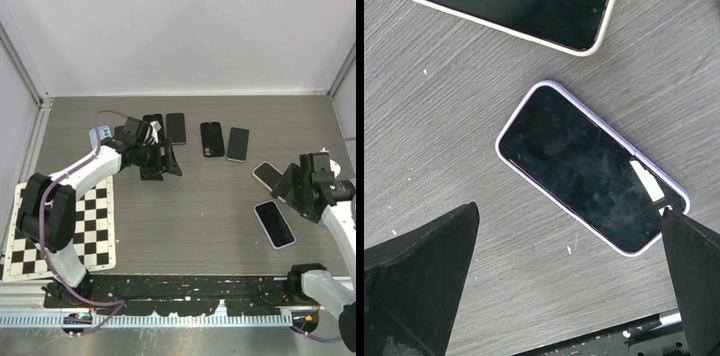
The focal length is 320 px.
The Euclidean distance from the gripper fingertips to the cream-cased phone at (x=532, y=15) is 14.6 cm.
